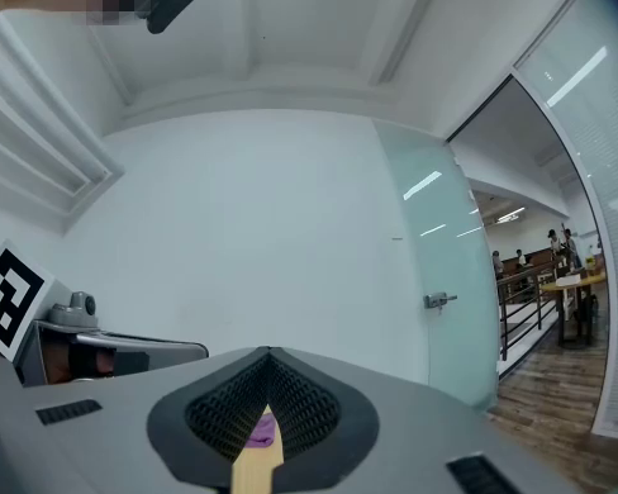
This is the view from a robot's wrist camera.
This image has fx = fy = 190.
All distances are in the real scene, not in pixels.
Q1. Can you measure the spot at pixel (323, 234) to the spot at pixel (421, 204)?
A1. 0.76 m

Q2. Can you measure the spot at pixel (269, 150) to the spot at pixel (305, 126)?
A2. 0.37 m

Q3. Can you measure the spot at pixel (428, 166) to the spot at pixel (141, 234)?
A3. 2.07 m

Q4. which one is more distant the spot at pixel (141, 234) or the spot at pixel (250, 112)
A4. the spot at pixel (250, 112)

Q5. Work out how far the spot at pixel (323, 234) is from the camera's viewpoint.
A5. 1.09 m

